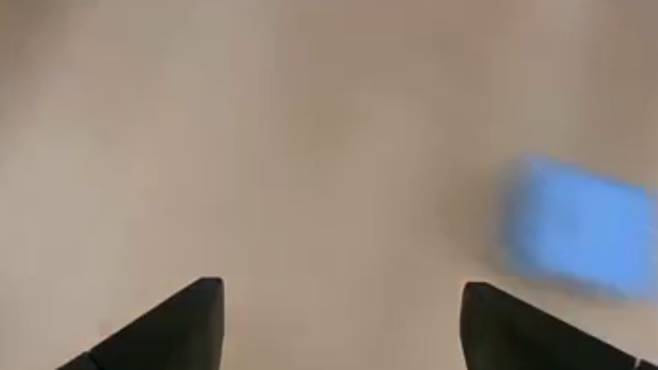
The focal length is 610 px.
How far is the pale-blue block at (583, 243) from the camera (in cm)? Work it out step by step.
Actual size ≈ 4.6 cm
Endpoints: (574, 284), (600, 177)
Apparent size = √((600 − 574)² + (284 − 177)²) = 110 px
Distance from the camera = focal length × actual size / apparent size = 610 × 4.6 / 110 = 25.5 cm
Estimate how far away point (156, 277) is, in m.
0.243
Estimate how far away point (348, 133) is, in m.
0.269
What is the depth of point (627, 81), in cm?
29.3
